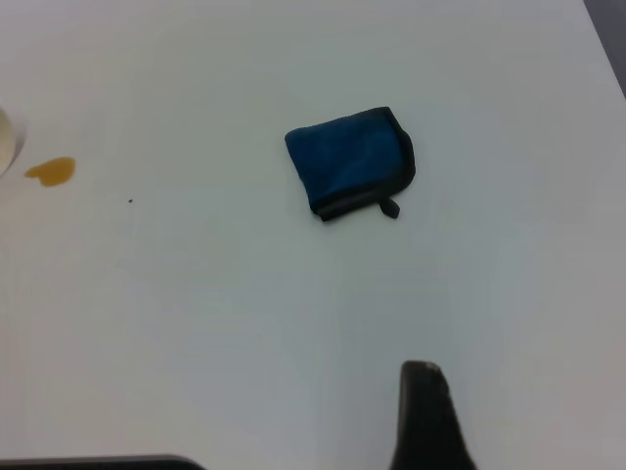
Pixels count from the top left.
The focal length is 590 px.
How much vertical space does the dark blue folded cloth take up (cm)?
2.0
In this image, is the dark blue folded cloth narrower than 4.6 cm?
No
